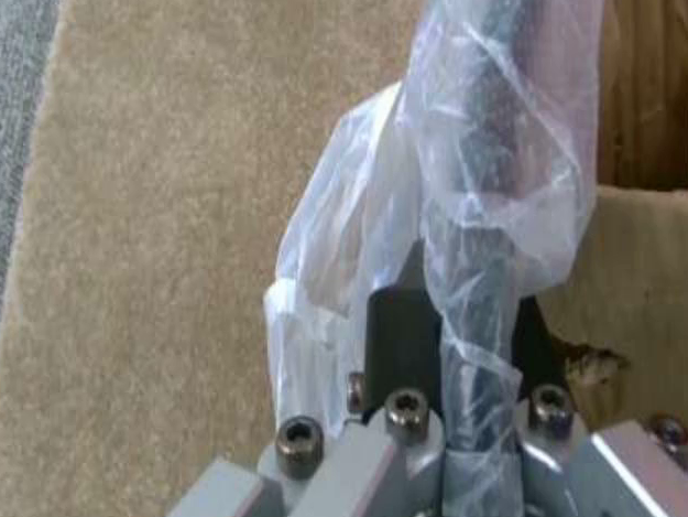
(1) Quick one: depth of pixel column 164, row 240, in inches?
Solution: about 16 in
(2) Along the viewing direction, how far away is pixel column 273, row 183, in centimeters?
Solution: about 43 cm
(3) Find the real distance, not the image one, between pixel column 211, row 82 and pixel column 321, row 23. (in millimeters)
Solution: about 107 mm
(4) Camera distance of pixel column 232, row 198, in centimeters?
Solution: about 43 cm
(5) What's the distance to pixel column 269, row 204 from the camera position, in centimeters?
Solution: about 43 cm
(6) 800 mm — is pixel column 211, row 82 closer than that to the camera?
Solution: yes
